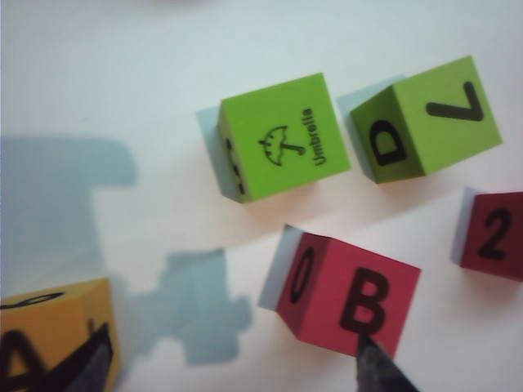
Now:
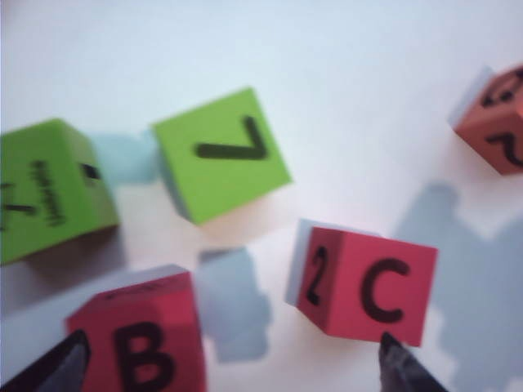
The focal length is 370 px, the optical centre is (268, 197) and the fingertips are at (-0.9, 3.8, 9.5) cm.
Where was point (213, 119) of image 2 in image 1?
[440, 82]
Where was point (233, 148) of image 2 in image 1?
[455, 108]
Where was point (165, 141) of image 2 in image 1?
[401, 97]
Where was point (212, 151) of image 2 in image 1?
[439, 110]
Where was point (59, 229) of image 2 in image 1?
[321, 168]
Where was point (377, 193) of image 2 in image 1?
out of view
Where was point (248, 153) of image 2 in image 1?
[467, 114]
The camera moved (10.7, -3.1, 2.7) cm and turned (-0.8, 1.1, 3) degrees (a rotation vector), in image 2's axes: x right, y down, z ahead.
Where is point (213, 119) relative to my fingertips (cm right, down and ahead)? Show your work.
Same point in image 1: (440, 82)
Lens distortion: small
Without the rotation = (440, 82) rotated by (0.8, -1.1, -3) degrees = (426, 69)
Disparity in x = 426 - 213 = 213 px
Pixels from centre = 426 - 268 = 158 px
Depth = (focal length * move right - pixels from centre * move ahead) / disparity = (370 * 10.7 - 158 * 2.7) / 213 = (3959 - 426.6) / 213 = 3532.4 / 213 = 16.6 cm
Right of the camera = (x - centre x) * depth / focal length = (213 - 268) * 16.6 / 370 = -2.5 cm
Down from the camera = (y - centre y) * depth / focal length = (119 - 197) * 16.6 / 370 = -3.5 cm
From the fingertips = (right, down, depth) - fingertips = (-2.5, -3.5, 16.6) - (-0.9, 3.8, 9.5) = (-1.6, -7.3, 7.1) cm
Would the fingertips close on that exact spot? no
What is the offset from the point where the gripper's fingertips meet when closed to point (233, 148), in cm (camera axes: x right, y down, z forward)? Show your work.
Same point in image 1: (455, 108)
Lens distortion: small
Without the rotation = (455, 108) rotated by (0.8, -1.1, -3) degrees = (442, 94)
Disparity in x = 442 - 233 = 209 px
Pixels from centre = 442 - 268 = 174 px
Depth = (focal length * move right - pixels from centre * move ahead) / disparity = (370 * 10.7 - 174 * 2.7) / 209 = (3959 - 469.8) / 209 = 3489.2 / 209 = 16.7 cm
Right of the camera = (x - centre x) * depth / focal length = (233 - 268) * 16.7 / 370 = -1.6 cm
Down from the camera = (y - centre y) * depth / focal length = (148 - 197) * 16.7 / 370 = -2.2 cm
From the fingertips = (right, down, depth) - fingertips = (-1.6, -2.2, 16.7) - (-0.9, 3.8, 9.5) = (-0.7, -6.0, 7.2) cm
Would the fingertips close on that exact spot? no
